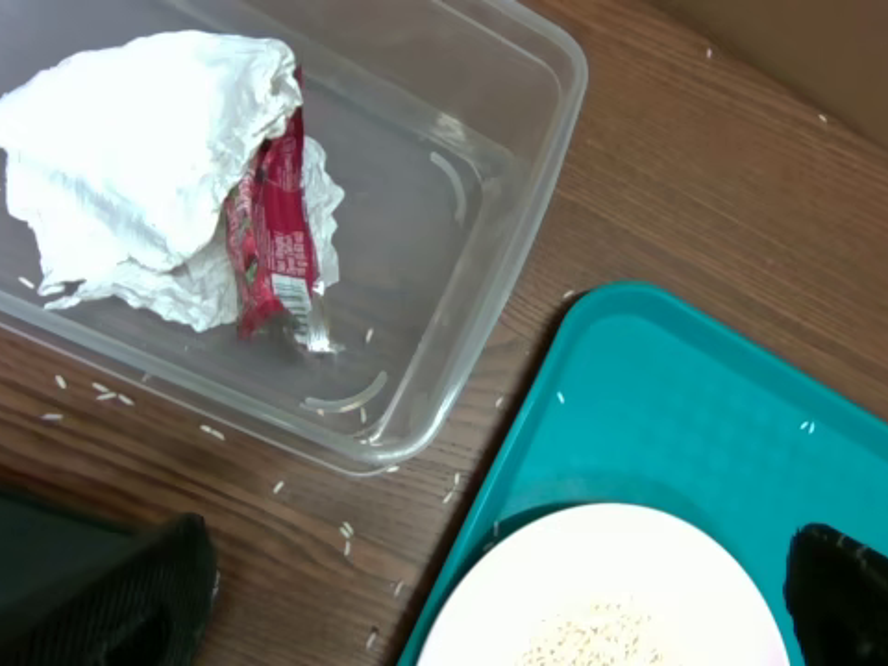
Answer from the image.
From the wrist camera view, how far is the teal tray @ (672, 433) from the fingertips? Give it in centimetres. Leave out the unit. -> 25.0
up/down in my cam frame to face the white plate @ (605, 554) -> down
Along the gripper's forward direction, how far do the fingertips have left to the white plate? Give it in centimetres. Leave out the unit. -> 14.1
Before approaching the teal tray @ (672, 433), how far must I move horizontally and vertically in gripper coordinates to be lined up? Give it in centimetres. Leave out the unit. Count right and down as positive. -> (9.2, 12.0)
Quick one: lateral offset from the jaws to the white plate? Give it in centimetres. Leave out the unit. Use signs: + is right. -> 5.0
